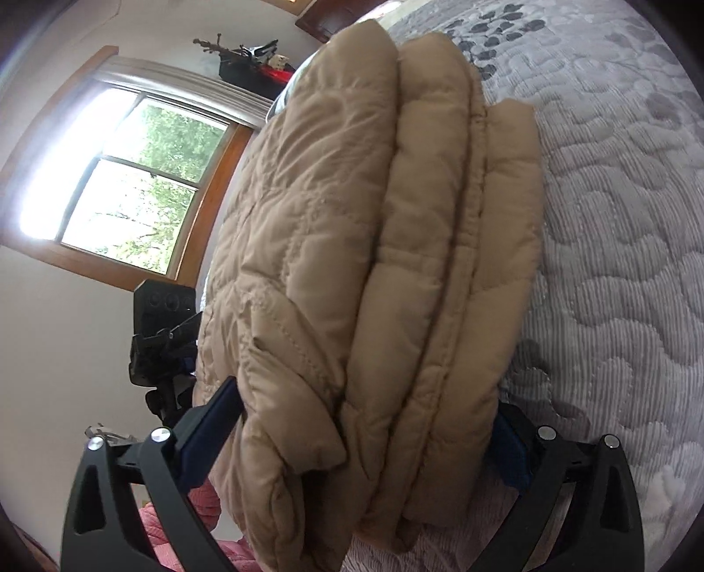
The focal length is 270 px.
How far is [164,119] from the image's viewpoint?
1.390 metres

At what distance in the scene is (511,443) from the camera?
64 mm

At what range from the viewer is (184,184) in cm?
149.9

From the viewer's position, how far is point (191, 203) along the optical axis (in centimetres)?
152.9

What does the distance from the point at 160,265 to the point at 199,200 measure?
521 millimetres

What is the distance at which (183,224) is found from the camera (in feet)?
4.904

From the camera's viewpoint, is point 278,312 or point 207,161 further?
point 207,161

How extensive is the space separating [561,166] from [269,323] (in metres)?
0.113

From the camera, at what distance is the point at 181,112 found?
146.6 centimetres

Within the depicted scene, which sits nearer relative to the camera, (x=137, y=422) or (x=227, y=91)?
(x=137, y=422)

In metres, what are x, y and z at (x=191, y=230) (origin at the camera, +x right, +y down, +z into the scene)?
(-1.068, -0.465, 1.504)

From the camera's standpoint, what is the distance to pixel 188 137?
5.050 feet

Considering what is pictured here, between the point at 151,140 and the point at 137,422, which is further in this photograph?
the point at 151,140

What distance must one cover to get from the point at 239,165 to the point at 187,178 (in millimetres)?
408

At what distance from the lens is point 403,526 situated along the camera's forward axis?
0.079 m

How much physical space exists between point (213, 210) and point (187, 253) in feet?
1.153

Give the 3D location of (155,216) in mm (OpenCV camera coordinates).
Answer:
(-1323, -563, 1383)
